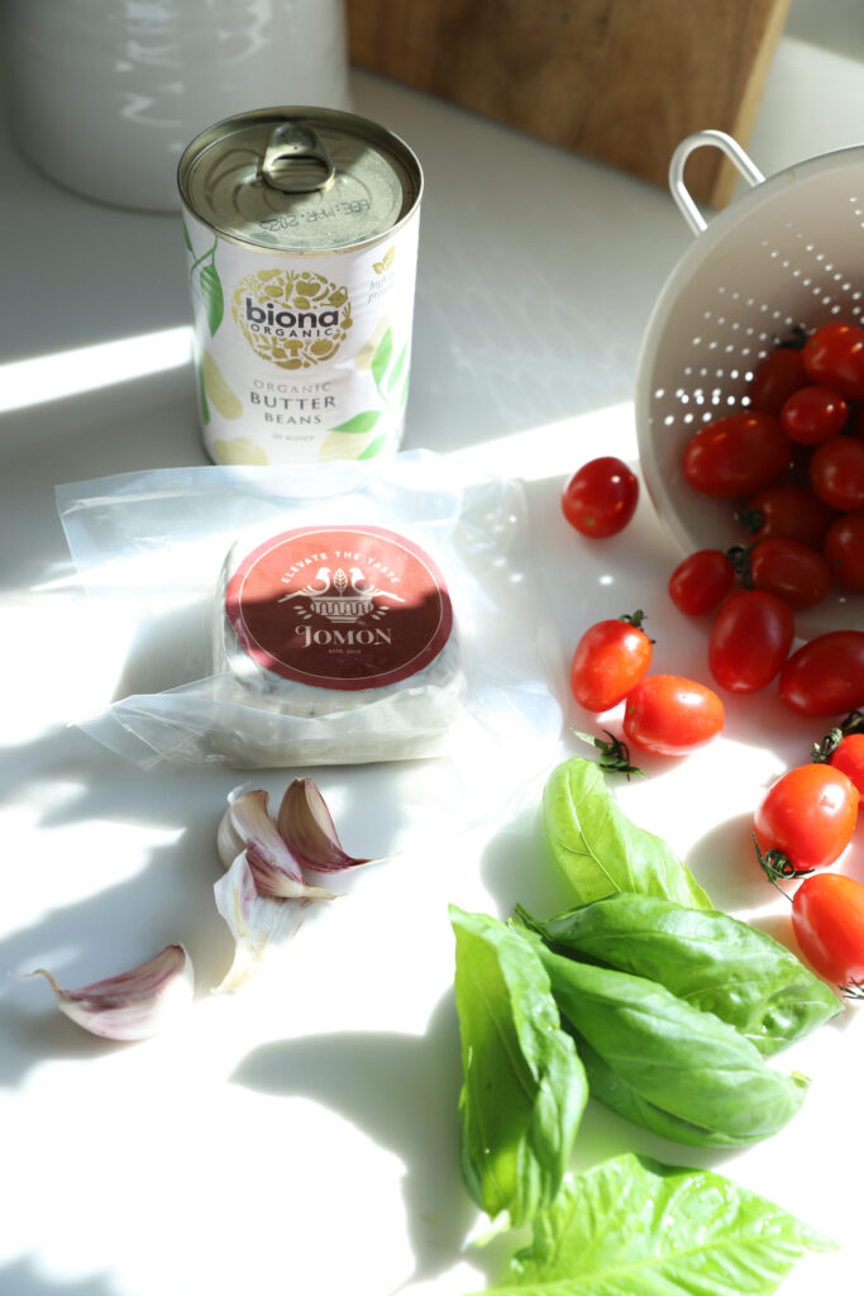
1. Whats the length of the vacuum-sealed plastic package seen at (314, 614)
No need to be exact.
14 cm
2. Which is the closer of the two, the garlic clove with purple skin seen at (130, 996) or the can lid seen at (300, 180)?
the garlic clove with purple skin
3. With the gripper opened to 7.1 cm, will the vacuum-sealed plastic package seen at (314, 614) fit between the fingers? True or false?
false
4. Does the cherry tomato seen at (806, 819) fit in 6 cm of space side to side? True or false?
true
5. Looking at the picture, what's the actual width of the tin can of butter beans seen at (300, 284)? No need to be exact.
7 cm
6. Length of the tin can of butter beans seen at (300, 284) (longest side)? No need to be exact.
11 cm
